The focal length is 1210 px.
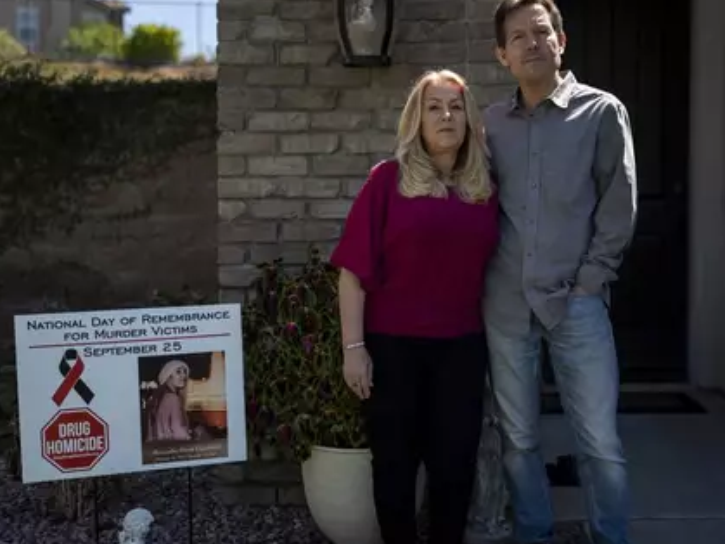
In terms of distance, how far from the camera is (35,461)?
380 centimetres

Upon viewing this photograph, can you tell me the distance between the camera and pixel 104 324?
385 centimetres

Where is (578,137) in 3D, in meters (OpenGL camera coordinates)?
(0.65, 0.40, -3.61)

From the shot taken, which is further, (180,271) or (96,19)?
(96,19)

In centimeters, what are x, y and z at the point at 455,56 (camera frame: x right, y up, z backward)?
(35, 82, -459)

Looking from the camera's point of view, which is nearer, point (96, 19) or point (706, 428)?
point (706, 428)

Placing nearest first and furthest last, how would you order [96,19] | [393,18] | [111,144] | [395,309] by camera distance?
[395,309] → [393,18] → [111,144] → [96,19]

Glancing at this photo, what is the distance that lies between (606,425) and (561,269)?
49 cm

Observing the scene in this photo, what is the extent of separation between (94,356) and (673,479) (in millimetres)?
2615

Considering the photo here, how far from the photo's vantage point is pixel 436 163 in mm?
3605

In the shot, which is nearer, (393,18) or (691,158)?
(393,18)

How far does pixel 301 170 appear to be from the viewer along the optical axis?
4709 millimetres

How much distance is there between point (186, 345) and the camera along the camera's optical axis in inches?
154

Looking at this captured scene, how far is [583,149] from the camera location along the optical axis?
11.9 ft

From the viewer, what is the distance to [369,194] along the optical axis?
3613 millimetres

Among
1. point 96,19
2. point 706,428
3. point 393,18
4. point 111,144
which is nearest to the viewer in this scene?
point 393,18

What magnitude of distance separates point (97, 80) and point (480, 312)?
456cm

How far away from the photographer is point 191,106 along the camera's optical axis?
298 inches

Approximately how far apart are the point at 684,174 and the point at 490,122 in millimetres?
3513

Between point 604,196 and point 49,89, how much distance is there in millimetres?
4795

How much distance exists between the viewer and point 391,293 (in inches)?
143

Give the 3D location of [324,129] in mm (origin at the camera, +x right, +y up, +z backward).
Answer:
(-146, 550, -4694)

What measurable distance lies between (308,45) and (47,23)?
35341 millimetres
